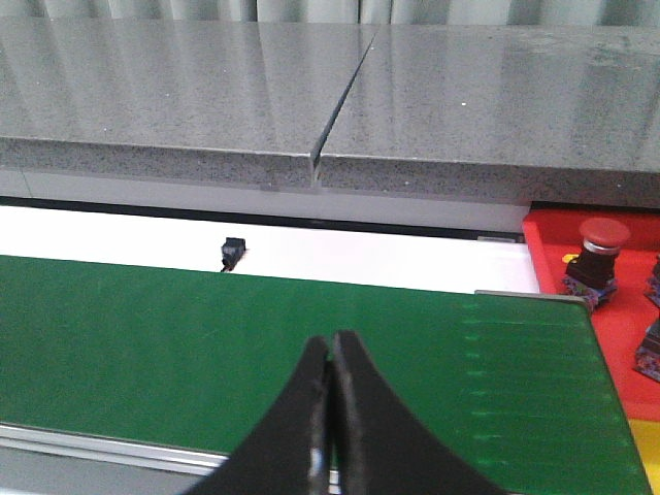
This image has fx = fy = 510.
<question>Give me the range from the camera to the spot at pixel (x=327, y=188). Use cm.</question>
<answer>roughly 54.1 centimetres</answer>
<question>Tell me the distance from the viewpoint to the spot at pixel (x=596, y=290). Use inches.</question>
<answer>roughly 17.1 inches</answer>
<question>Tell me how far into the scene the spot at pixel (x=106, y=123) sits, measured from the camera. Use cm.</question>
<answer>roughly 59.7 centimetres</answer>
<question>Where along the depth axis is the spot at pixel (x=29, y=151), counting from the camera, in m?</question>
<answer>roughly 0.581 metres</answer>
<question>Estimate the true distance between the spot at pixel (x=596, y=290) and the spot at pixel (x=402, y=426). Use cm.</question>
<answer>roughly 42.1 centimetres</answer>
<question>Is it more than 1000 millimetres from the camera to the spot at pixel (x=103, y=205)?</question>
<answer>no</answer>
